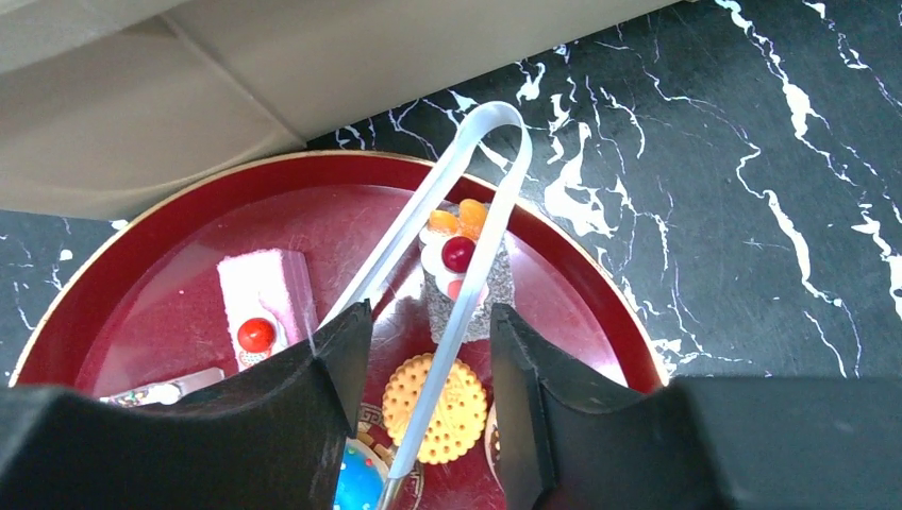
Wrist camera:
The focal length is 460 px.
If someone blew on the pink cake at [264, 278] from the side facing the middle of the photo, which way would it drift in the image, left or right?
left
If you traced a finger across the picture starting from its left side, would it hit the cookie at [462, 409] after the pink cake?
yes
